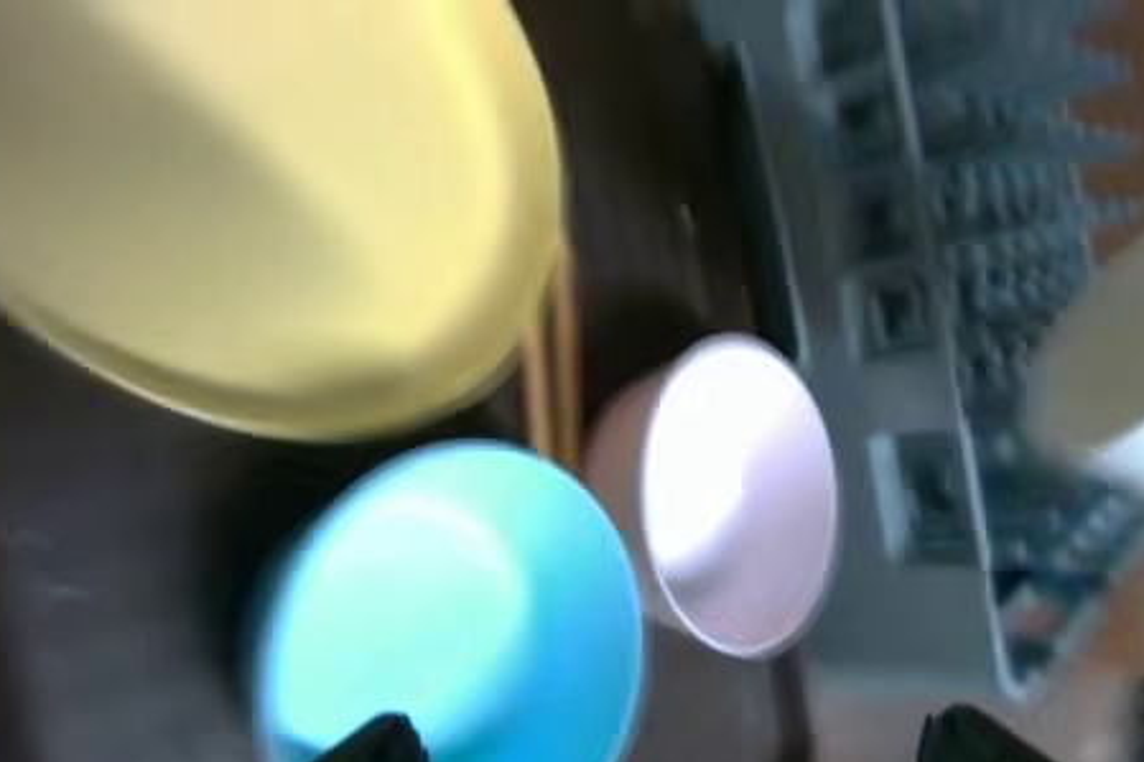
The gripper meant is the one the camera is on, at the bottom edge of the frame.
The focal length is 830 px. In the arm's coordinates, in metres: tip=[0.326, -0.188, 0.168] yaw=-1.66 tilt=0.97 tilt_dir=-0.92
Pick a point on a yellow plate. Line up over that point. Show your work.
Yellow plate: at (233, 182)
Where the gripper would land: (658, 753)
Error right in the image ≈ 0.006 m (as if seen from straight overhead; perspective puts the point's pixel left of the landing spot)
Error up in the image ≈ 0.129 m
Image right, in the arm's axes = (cos(yaw), sin(yaw)) = (cos(-1.66), sin(-1.66)) = (-0.089, -0.996)
Image up, in the arm's axes = (-sin(yaw), cos(yaw)) = (0.996, -0.089)
Move = error right · image right + error up · image up = 0.006 · (-0.089, -0.996) + 0.129 · (0.996, -0.089) = (0.128, -0.017) m
New position = tip + move = (0.326, -0.188) + (0.128, -0.017) = (0.454, -0.205) m
Distance to move = √(0.128² + (-0.017)²) = 0.129 m
Lined up already (within 0.02 m)? 0.129 ≥ 0.02, so no
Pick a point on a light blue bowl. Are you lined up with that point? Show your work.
Light blue bowl: at (452, 615)
Where the gripper would land: (658, 753)
Error right in the image ≈ 0.082 m (as if seen from straight overhead; perspective puts the point's pixel left of the landing spot)
Error up in the image ≈ 0.006 m
Image right, in the arm's axes = (cos(yaw), sin(yaw)) = (cos(-1.66), sin(-1.66)) = (-0.089, -0.996)
Image up, in the arm's axes = (-sin(yaw), cos(yaw)) = (0.996, -0.089)
Move = error right · image right + error up · image up = 0.082 · (-0.089, -0.996) + 0.006 · (0.996, -0.089) = (-0.001, -0.082) m
New position = tip + move = (0.326, -0.188) + (-0.001, -0.082) = (0.325, -0.270) m
Distance to move = √((-0.001)² + (-0.082)²) = 0.082 m
Lined up (within 0.02 m)? 0.082 ≥ 0.02, so no
